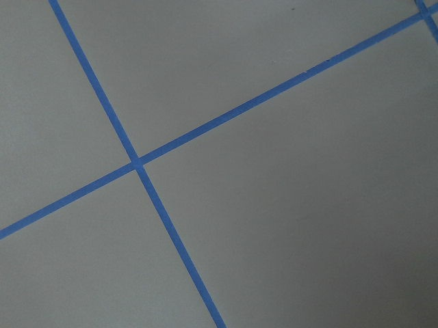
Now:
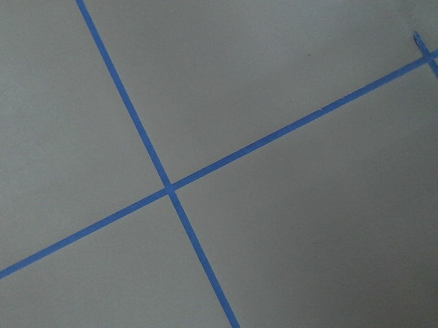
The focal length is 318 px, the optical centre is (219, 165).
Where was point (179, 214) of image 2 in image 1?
[149, 191]
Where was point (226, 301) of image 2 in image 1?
[203, 284]
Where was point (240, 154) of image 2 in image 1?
[216, 123]
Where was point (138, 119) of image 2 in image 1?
[98, 84]
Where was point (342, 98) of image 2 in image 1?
[330, 59]
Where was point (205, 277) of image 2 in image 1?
[179, 259]
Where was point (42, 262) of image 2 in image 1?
out of view
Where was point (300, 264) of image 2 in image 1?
[282, 243]
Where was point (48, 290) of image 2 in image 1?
[3, 279]
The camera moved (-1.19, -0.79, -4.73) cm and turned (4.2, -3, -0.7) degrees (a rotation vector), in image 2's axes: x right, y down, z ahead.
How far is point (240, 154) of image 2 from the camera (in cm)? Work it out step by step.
Match in image 1: (216, 123)
Lens distortion: small
With the camera's turn undone = (216, 123) rotated by (-4.2, 3, 0.7) degrees = (233, 147)
Disparity in x = 233 - 240 = -7 px, too small to triangulate
Depth ≈ 44.1 cm
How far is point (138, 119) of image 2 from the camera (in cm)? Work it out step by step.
Match in image 1: (98, 84)
Lens distortion: small
With the camera's turn undone = (98, 84) rotated by (-4.2, 3, 0.7) degrees = (119, 108)
Disparity in x = 119 - 138 = -19 px
Pixels from centre = 119 - 219 = -100 px
Depth = (focal length × move right - pixels from centre × move ahead) / disparity = (318 × (-1.19) - (-100) × (-4.73)) / (-19) = (-378.42 - 473) / (-19) = -851.42 / (-19) = 44.8 cm
